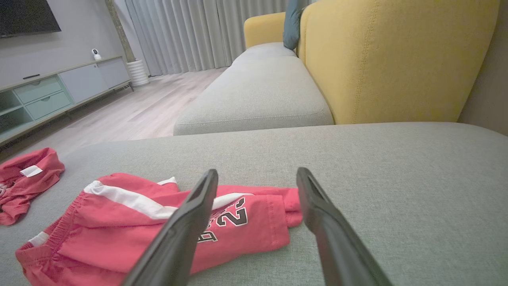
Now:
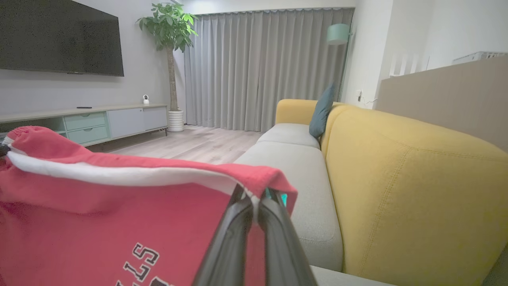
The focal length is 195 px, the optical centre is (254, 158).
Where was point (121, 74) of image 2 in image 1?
[57, 29]
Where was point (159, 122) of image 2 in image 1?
[120, 76]
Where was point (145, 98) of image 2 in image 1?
[95, 53]
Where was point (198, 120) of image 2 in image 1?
[162, 69]
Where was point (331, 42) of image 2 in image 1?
out of view
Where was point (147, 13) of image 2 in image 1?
out of view
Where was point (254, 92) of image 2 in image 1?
[214, 19]
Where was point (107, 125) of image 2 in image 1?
[65, 90]
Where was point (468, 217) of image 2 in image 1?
[448, 34]
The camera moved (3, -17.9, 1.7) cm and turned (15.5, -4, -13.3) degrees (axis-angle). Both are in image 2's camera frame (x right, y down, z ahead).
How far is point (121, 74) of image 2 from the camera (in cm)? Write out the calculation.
Same point in image 1: (57, 29)
Lens distortion: too large to triangulate
Depth ≈ 258.7 cm
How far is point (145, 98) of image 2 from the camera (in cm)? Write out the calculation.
Same point in image 1: (95, 53)
Lens distortion: small
Without the rotation = (95, 53) rotated by (-15.5, 4, 13.3) degrees = (150, 90)
Disparity in y = 90 - 98 = -8 px, too small to triangulate
Depth ≈ 306.2 cm
